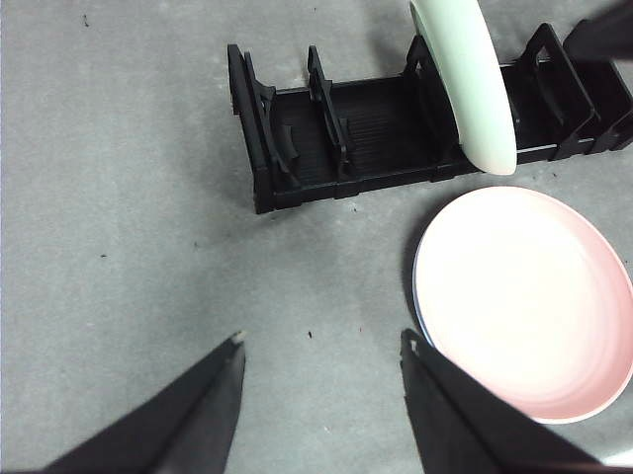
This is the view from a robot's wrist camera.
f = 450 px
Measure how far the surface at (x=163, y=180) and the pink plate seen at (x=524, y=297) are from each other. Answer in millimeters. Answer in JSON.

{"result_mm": 340}

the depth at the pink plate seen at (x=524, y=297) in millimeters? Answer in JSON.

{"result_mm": 404}

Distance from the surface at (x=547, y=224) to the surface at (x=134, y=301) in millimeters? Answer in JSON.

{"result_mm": 378}

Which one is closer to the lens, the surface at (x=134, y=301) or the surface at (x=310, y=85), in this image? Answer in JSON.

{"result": "surface at (x=134, y=301)"}

